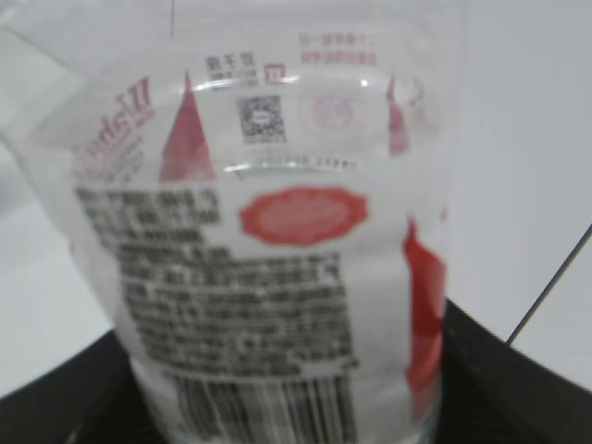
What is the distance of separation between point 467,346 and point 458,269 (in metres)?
0.248

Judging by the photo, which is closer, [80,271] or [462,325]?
[462,325]

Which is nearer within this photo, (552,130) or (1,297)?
(552,130)

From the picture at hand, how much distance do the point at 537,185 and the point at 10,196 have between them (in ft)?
1.324

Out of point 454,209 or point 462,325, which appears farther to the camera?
point 454,209

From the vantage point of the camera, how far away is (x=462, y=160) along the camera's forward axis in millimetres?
290

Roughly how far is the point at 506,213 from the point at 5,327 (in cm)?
32.3

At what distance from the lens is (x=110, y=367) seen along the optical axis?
7.6 centimetres

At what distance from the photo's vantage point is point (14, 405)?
0.214 feet

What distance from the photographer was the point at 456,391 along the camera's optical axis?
75mm

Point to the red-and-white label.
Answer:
(278,278)

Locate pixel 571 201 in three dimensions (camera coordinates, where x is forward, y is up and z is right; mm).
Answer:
(258, 2, 154)

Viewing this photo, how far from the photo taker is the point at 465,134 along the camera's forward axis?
0.285 metres

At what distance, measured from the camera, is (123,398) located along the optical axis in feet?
0.234

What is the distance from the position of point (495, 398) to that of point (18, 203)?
0.414m

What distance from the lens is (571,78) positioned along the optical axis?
250mm

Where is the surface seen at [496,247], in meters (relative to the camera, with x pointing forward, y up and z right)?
(0.294, -0.027, 0.128)

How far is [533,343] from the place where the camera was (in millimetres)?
305
